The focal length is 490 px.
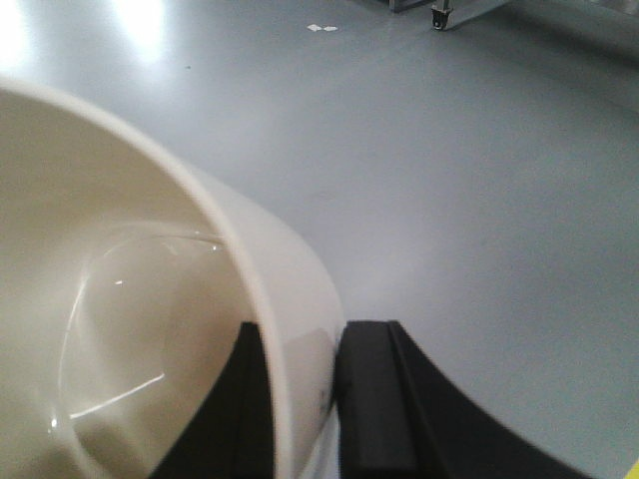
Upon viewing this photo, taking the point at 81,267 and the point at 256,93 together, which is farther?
the point at 256,93

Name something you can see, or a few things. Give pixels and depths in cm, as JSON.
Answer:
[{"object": "white bin", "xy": [131, 289], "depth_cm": 16.4}, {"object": "grey floor", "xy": [479, 180], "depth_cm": 152.4}]

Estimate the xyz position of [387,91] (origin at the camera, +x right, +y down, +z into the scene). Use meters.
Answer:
(0.262, -0.506, 1.890)

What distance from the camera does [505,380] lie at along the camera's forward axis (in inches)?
42.16

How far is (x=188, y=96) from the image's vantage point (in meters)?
1.893

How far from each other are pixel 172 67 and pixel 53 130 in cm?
209.8

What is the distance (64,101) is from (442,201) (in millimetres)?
1408

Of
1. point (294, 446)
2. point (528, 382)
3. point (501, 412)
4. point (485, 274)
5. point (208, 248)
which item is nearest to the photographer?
point (294, 446)

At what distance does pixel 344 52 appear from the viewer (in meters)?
2.110

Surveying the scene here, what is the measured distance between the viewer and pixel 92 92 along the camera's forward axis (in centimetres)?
192.8

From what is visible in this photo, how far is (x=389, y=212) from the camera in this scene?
1434mm

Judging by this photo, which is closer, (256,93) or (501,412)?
(501,412)

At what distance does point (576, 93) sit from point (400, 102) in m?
0.653

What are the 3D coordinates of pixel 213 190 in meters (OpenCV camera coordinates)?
(-0.022, -0.007, 0.103)

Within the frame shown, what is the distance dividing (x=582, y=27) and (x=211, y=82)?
1.643 m

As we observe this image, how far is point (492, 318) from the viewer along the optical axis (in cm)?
117.9

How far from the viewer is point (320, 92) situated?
189.4 cm

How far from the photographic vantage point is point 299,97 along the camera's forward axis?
1.869 meters
